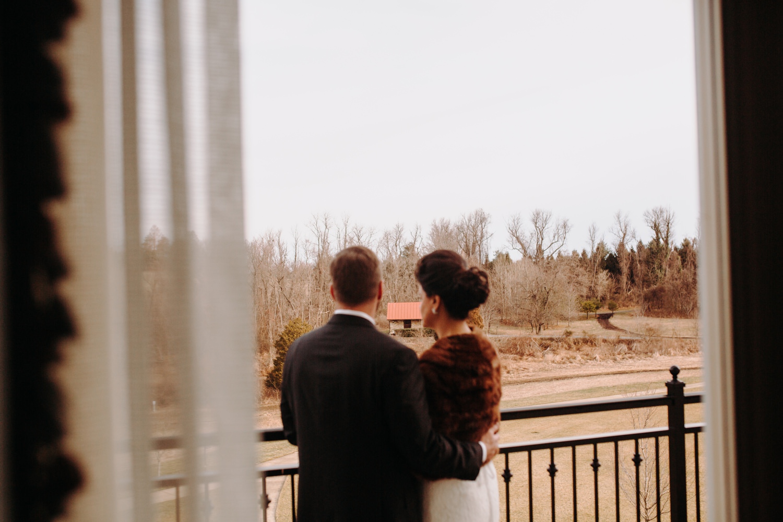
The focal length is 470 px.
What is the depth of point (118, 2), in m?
1.368
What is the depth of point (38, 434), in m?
1.294
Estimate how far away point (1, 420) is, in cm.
128.1
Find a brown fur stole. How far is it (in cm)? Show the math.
Position in the image: (463, 385)
Edge pixels: (458, 335), (466, 440)
Size in pixels = √((466 − 458)² + (440 − 335)²) = 105 px
Physical size ≈ 38.0 cm
Distance = focal length × physical size ÷ size in pixels = 470 × 38.0 ÷ 105 = 170.1 cm
